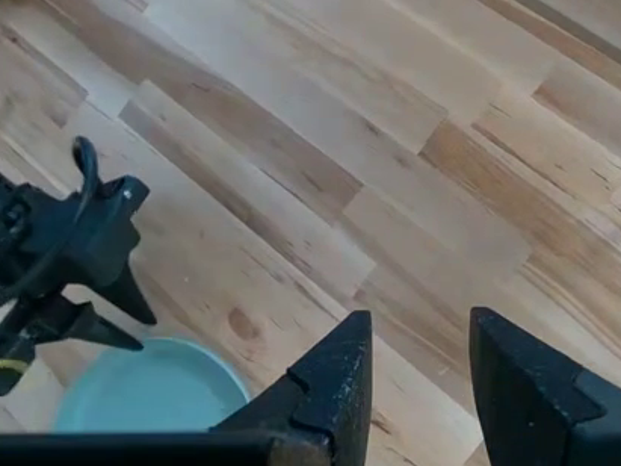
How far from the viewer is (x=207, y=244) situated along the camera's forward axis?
0.437 meters

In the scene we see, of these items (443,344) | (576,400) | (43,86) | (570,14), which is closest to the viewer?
(576,400)

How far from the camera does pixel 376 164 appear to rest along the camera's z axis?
0.402 m

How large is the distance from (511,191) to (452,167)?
0.050 metres

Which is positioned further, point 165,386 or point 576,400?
point 165,386

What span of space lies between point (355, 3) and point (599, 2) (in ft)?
0.793

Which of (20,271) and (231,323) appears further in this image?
(231,323)

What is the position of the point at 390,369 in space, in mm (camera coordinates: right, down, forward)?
(63, 106, 374)

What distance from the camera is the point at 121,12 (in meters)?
0.500

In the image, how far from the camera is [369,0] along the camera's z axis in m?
0.425

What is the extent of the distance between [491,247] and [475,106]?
11.5 cm

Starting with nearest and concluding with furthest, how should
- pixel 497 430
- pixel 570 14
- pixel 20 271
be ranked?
pixel 497 430 → pixel 570 14 → pixel 20 271

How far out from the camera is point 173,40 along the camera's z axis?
479 millimetres

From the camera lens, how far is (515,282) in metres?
0.355

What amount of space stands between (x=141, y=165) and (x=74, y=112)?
0.304 feet

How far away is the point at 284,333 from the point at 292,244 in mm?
73

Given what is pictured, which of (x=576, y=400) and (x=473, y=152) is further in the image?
(x=473, y=152)

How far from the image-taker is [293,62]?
43.8 centimetres

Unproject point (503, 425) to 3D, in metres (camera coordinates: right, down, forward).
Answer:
(0.033, 0.033, 0.079)

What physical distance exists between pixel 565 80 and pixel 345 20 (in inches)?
7.57

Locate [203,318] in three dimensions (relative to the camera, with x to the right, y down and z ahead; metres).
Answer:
(-0.089, 0.073, 0.428)

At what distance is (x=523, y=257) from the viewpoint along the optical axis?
0.356 m

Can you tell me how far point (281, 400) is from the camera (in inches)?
2.61
